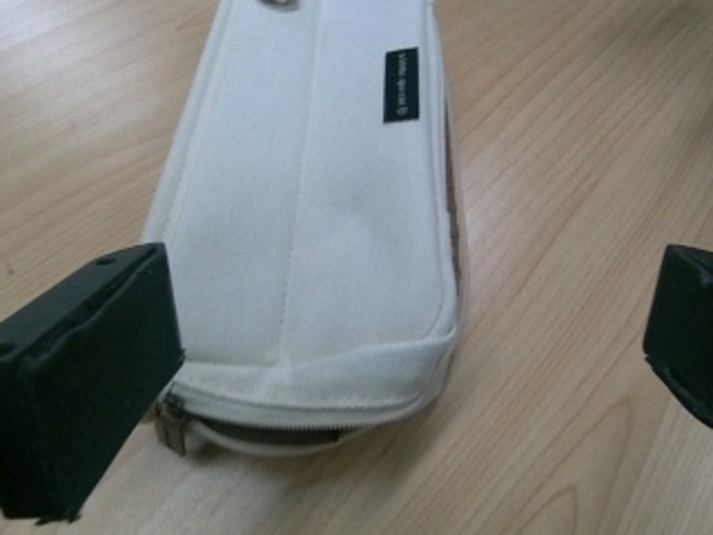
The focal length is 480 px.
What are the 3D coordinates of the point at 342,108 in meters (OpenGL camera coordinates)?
(-0.005, 0.058, -0.175)

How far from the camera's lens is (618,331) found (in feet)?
0.599

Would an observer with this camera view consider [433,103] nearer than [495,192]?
Yes

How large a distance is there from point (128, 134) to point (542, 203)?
0.644 ft

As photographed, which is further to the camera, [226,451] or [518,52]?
[518,52]

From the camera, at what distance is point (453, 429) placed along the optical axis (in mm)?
164

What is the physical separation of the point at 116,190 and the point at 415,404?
0.537ft

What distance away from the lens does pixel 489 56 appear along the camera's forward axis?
0.877 feet

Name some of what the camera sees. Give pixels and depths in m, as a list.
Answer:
- black label (402, 85): 0.172 m

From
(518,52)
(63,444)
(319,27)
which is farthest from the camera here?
(518,52)

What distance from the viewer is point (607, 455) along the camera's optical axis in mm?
159

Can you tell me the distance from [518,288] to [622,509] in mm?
83

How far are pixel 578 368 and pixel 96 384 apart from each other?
16.0 centimetres

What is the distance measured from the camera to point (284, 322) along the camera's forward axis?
0.462 ft

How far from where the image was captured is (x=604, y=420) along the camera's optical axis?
16.5 cm

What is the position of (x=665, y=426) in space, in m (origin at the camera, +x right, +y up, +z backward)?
(0.109, -0.056, -0.164)

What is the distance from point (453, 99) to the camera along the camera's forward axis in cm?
24.9

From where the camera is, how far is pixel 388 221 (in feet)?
0.483
